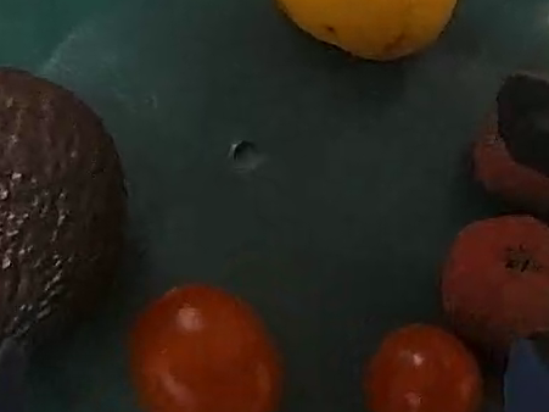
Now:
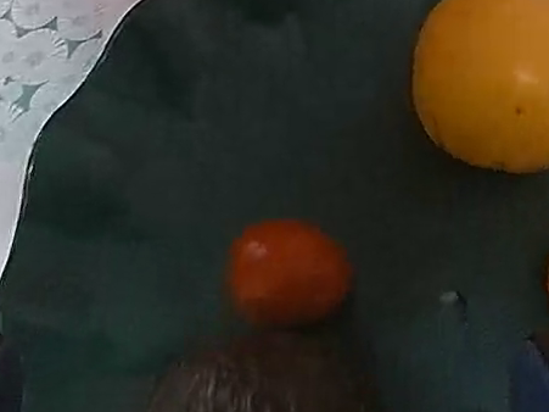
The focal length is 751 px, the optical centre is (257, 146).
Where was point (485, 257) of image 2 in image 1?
[298, 125]
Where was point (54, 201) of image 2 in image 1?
out of view
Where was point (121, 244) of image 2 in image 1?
out of view
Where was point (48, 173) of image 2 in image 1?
out of view
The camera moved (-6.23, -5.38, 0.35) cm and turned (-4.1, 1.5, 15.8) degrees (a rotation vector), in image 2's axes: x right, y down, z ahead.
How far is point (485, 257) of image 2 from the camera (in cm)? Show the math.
In image 1: (298, 125)
Lens distortion: too large to triangulate
Estimated depth ≈ 20.3 cm
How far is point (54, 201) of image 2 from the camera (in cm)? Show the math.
In image 1: out of view, so can't triangulate
Estimated depth ≈ 19.6 cm
